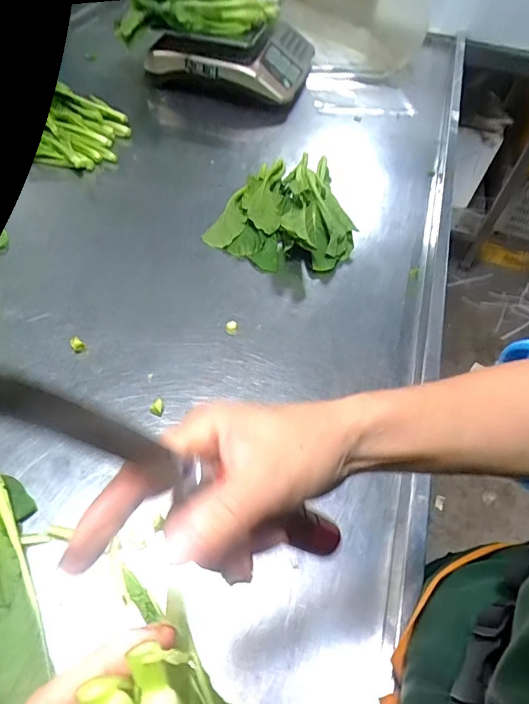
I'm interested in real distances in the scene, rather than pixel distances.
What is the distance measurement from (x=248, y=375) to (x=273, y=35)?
3.377ft

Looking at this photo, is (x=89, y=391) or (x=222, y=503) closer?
(x=222, y=503)

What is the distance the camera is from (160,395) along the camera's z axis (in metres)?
0.565

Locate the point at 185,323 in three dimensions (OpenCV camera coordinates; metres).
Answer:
(-0.115, -0.040, 0.656)

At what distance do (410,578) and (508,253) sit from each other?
225.4 cm

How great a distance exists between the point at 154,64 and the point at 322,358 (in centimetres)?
93.8

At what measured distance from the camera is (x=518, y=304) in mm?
2158

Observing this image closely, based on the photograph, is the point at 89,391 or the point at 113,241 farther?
the point at 113,241

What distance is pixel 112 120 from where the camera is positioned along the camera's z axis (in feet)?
3.207

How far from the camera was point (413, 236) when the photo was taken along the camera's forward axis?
86.5 cm

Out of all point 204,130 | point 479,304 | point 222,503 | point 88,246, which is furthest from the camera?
point 479,304

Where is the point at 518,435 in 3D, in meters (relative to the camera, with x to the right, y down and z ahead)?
(0.145, 0.048, 0.263)

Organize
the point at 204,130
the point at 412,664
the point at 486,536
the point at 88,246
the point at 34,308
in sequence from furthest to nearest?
the point at 204,130
the point at 88,246
the point at 34,308
the point at 486,536
the point at 412,664

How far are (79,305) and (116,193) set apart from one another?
1.080 feet

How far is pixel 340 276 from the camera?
75.6 cm

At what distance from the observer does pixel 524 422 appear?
26.3cm

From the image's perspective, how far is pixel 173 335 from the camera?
0.638 metres

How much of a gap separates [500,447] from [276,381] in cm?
35.1

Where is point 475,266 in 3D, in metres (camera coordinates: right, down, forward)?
(0.995, -0.399, 2.224)

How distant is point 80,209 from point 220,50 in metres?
0.573

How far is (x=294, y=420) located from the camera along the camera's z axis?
213 mm

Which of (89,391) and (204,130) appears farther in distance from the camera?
(204,130)

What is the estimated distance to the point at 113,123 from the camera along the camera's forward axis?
0.975m
